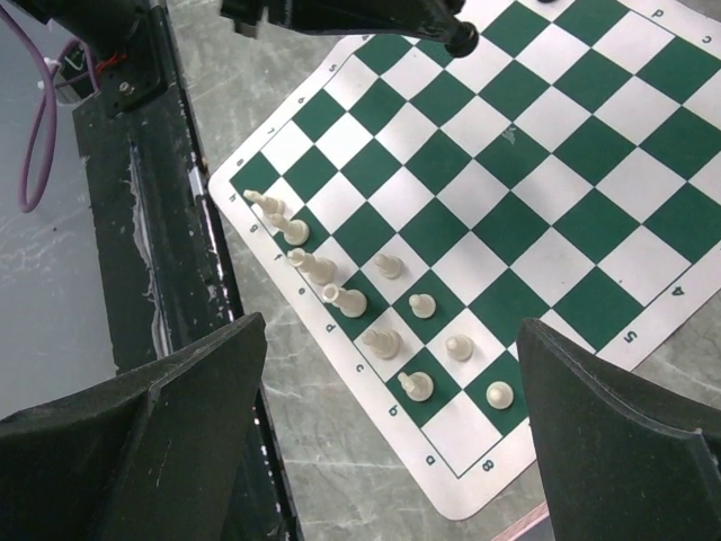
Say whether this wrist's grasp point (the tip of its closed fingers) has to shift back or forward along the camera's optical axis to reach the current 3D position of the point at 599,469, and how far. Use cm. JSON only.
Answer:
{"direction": "back", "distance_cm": 6.8}

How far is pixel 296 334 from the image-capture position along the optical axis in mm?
360

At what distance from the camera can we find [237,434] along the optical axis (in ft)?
0.425

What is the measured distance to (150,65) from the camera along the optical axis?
498 mm

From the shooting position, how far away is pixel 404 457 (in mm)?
303

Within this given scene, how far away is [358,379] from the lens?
1.081ft

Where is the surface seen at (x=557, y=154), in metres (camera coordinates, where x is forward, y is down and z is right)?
(0.311, -0.076, 0.130)

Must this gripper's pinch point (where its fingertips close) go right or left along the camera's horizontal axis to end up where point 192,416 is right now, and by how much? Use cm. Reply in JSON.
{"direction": "left", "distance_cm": 4.3}

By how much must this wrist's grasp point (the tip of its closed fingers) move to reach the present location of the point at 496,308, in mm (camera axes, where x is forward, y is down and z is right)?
(153, 6, 77)

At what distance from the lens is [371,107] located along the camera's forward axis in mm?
384

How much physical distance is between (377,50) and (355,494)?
33.2cm

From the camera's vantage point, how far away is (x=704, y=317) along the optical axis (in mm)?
253

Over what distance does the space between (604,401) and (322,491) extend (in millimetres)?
279

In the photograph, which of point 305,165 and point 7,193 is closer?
point 305,165

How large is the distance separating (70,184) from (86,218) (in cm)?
5.3

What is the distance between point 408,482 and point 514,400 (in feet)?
0.273

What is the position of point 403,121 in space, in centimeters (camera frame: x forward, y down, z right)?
(36.8, -11.3, 3.3)

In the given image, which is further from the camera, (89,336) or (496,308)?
(89,336)

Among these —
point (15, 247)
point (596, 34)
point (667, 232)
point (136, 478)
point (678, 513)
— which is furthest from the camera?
point (15, 247)

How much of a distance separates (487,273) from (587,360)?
0.696 ft

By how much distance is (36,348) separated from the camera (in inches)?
18.41

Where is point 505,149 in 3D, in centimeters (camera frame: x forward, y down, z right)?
(32.7, -8.3, 10.0)

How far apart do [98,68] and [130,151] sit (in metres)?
0.120

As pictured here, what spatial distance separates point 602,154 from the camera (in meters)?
0.298

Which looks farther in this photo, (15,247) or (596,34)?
(15,247)

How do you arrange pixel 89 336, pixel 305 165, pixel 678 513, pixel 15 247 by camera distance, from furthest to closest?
pixel 15 247 > pixel 89 336 > pixel 305 165 > pixel 678 513

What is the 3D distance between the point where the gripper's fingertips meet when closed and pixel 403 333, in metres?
0.178
